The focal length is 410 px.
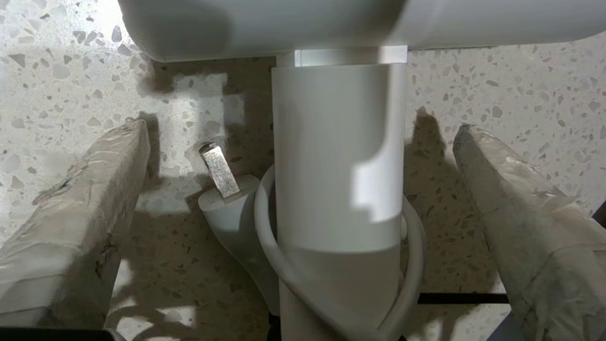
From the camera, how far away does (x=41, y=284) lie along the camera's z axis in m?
0.068

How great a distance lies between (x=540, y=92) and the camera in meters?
0.174

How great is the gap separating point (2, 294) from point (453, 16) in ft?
0.362

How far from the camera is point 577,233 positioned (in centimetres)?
8.8

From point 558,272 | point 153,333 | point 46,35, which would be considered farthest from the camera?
point 153,333

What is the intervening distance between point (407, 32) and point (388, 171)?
35 mm

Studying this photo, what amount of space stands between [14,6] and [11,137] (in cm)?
4.1

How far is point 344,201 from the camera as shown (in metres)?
0.105

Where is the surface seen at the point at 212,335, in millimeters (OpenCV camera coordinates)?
(-37, 66, 163)

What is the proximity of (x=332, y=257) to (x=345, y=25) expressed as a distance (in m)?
0.058

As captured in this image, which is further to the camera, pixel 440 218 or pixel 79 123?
pixel 440 218

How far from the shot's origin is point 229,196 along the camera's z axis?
0.134 metres

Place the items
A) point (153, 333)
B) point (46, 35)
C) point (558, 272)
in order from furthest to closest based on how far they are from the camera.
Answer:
point (153, 333)
point (46, 35)
point (558, 272)

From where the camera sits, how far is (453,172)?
172 millimetres

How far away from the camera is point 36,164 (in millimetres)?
127

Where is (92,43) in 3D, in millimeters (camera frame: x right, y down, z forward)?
(-67, -40, 123)

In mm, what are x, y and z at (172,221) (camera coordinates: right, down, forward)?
(-48, 19, 146)

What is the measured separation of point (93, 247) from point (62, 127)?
6.6cm

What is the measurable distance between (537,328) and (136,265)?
124 millimetres

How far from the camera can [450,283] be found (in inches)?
7.41

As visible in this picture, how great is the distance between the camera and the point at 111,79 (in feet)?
0.417

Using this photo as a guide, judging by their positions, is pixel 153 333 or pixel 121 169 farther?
pixel 153 333

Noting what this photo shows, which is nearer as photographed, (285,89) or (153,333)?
(285,89)
